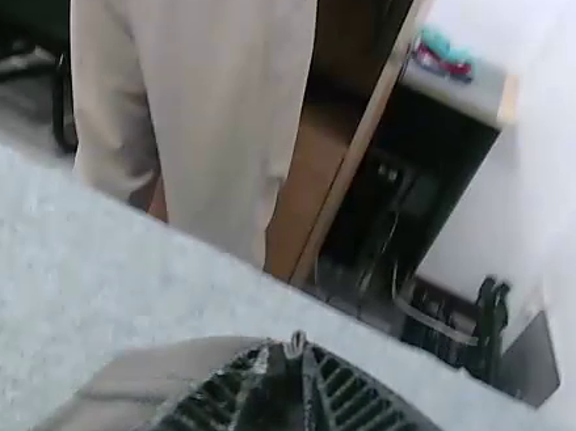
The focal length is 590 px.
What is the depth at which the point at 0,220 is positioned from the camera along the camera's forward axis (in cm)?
55.5

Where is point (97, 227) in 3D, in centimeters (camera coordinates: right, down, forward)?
(-17.9, 1.2, 57.7)

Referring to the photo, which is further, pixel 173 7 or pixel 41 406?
pixel 173 7

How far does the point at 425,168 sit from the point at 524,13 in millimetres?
409

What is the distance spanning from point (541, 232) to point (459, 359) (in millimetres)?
367

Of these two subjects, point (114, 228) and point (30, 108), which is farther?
point (30, 108)

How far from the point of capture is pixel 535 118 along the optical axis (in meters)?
1.379

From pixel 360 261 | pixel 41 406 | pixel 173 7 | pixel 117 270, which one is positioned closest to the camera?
pixel 41 406

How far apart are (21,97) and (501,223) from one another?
141.3 cm

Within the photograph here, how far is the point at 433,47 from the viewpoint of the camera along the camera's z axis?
1.326 meters

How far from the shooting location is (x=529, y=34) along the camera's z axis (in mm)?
1368

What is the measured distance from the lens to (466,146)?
1390mm

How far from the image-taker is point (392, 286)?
1.598 metres

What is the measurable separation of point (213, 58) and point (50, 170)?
0.827 ft

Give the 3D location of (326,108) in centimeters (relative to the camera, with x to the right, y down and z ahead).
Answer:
(7.9, -22.1, 123.7)

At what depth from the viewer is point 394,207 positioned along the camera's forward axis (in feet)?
4.947

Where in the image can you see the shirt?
[112, 392]

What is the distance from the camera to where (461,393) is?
0.515 meters
